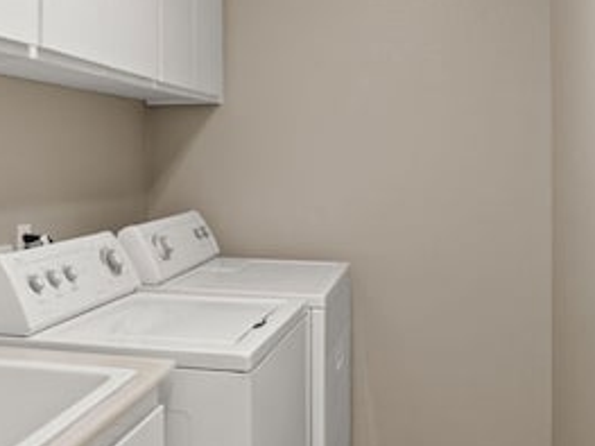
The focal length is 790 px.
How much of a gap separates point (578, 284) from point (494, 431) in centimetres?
86

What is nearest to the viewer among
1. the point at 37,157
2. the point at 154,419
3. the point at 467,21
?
the point at 154,419

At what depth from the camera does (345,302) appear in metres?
2.91

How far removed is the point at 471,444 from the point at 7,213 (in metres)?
1.94

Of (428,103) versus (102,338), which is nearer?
(102,338)

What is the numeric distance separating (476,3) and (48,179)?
171 cm

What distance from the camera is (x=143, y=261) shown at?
2.45 metres

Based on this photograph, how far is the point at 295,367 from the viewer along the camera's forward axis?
2.17 meters

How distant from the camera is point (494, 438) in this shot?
10.2 feet

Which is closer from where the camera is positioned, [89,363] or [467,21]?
[89,363]

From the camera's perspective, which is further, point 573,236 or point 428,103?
point 428,103

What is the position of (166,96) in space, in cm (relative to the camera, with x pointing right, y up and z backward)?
(-49, 47, -286)

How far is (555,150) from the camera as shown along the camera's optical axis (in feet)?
9.52

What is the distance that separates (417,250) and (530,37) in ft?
2.88

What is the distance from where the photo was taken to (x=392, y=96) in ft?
10.1

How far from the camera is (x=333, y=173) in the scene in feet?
10.2

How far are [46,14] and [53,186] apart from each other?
889 millimetres

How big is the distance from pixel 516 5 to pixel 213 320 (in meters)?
1.74

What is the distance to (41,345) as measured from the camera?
67.3 inches

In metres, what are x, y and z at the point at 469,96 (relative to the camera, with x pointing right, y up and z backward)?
(0.62, 0.48, -3.03)

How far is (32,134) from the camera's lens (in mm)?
2220

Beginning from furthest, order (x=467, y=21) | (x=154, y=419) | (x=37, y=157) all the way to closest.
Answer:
1. (x=467, y=21)
2. (x=37, y=157)
3. (x=154, y=419)

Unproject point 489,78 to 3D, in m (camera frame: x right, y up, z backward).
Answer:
(0.69, 0.54, -3.01)
